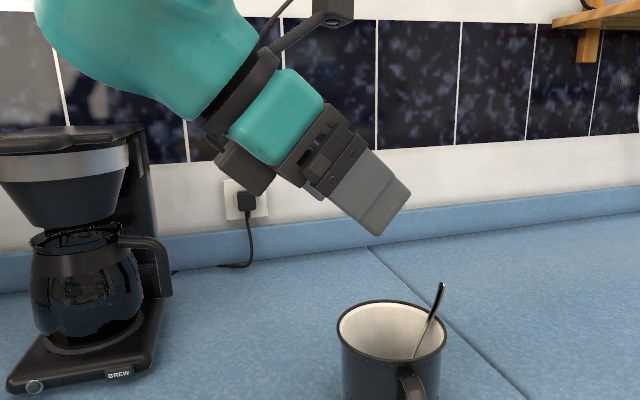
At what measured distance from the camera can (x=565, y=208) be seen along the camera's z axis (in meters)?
0.998

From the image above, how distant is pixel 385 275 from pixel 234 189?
33.8 cm

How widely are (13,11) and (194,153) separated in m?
0.350

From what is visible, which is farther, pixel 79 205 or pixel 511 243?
pixel 511 243

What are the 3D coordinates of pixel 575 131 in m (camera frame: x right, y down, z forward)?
(0.635, -0.170, 0.970)

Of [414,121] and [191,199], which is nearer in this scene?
[191,199]

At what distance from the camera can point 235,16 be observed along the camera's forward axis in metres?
0.232

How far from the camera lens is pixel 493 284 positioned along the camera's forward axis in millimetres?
689

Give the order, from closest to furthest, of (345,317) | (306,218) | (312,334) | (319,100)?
(319,100) → (345,317) → (312,334) → (306,218)

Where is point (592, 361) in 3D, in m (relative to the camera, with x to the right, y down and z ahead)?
(0.340, 0.201, 0.486)

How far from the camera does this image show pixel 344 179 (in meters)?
0.237

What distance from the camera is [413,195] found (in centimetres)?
89.6

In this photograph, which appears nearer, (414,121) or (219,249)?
(219,249)

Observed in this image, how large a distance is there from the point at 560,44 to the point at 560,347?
71.5 cm

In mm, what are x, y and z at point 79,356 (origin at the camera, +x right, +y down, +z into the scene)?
(-294, 191, 476)

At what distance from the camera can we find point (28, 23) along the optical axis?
632mm

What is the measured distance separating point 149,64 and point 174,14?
32 mm

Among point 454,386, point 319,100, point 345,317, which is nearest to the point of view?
point 319,100

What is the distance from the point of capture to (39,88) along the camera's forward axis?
0.657m

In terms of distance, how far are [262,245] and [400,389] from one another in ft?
1.632

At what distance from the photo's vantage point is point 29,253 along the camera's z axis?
2.290ft

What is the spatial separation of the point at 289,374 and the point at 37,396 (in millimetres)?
293

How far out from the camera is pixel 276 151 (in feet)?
0.760
